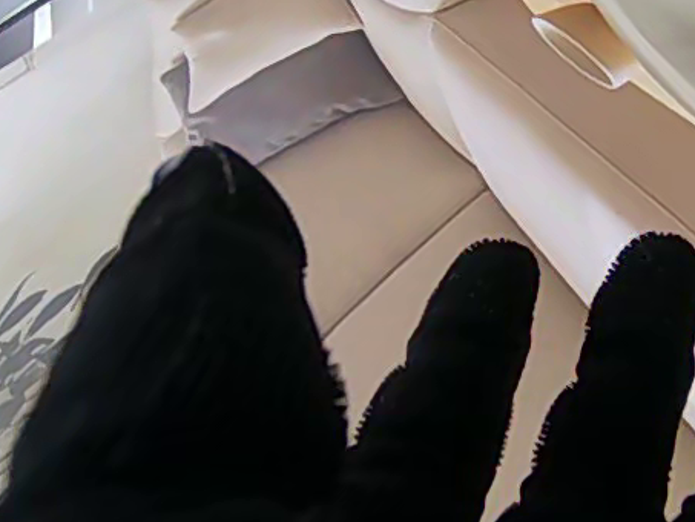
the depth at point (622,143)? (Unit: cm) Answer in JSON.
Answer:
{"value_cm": 51.6}
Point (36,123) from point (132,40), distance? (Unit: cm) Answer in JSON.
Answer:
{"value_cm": 13.8}
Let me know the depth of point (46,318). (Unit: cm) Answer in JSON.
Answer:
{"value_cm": 75.5}
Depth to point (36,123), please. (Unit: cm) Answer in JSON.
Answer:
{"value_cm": 96.4}
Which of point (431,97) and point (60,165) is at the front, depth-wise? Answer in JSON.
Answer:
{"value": "point (431,97)"}
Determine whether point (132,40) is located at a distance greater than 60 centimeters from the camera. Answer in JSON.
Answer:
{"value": true}
